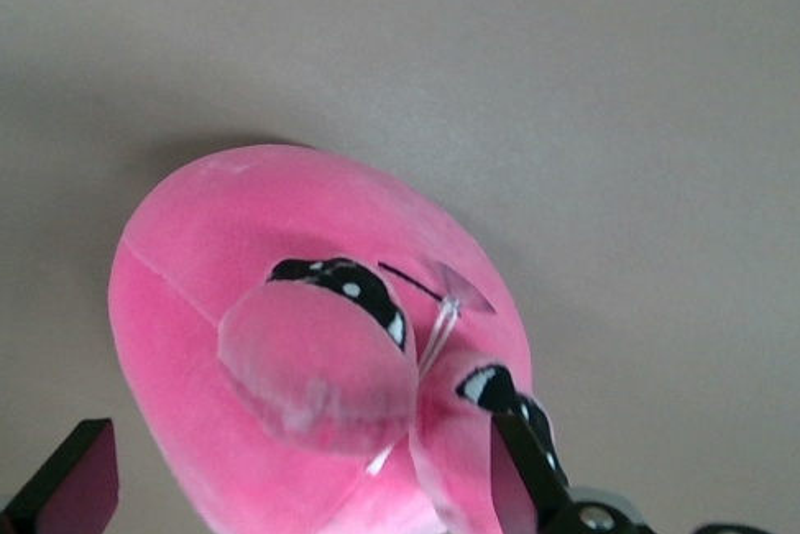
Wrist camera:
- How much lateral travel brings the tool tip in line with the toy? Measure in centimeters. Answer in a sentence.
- To be in line with the toy, the fingertips should slide 0.4 cm right.
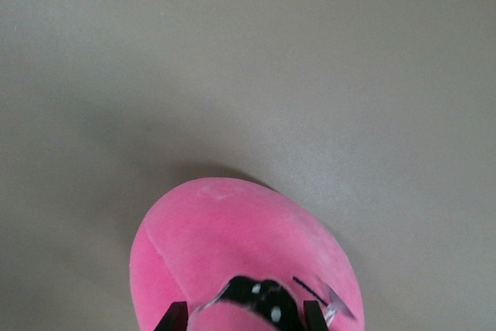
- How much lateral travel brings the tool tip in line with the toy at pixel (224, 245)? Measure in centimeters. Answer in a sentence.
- To be in line with the toy at pixel (224, 245), the fingertips should slide 1.0 cm left.
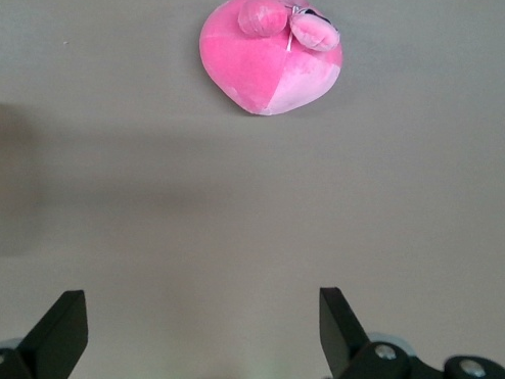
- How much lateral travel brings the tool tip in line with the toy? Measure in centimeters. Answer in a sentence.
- To be in line with the toy, the fingertips should slide 6.1 cm right.
